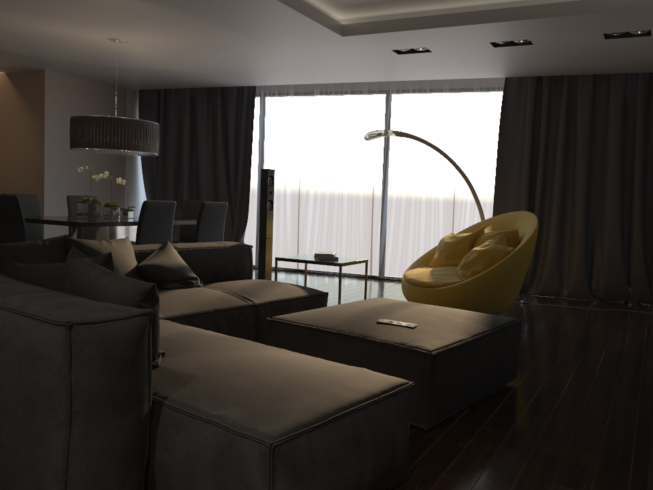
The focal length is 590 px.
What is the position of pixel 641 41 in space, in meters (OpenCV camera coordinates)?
(2.69, -1.74, 4.77)

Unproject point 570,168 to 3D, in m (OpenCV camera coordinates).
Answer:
(2.77, -0.87, 6.45)

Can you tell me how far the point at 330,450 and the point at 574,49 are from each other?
4743mm

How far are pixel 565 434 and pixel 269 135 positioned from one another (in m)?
6.56

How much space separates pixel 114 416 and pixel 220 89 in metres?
7.24

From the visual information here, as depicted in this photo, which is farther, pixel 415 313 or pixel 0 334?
pixel 415 313

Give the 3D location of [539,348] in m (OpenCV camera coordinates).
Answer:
(1.57, 0.77, 4.23)

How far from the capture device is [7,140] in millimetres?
8079

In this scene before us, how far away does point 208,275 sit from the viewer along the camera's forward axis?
4.33 meters

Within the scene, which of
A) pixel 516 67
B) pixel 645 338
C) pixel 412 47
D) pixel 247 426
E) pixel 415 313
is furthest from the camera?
pixel 516 67

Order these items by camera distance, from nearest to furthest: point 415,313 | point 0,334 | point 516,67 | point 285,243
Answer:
point 0,334, point 415,313, point 516,67, point 285,243

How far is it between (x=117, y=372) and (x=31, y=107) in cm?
712

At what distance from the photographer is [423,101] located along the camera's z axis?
737 cm

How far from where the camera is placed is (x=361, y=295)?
643cm

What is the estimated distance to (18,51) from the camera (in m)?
6.70

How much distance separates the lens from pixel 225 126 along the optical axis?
852cm

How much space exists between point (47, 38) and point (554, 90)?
533 centimetres

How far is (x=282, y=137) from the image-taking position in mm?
8288

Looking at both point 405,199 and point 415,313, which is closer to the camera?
point 415,313

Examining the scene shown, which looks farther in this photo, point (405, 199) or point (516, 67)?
point (405, 199)

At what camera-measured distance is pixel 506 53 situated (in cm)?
544

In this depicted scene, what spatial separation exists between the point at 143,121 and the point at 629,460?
16.4 feet

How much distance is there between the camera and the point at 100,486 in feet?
5.73
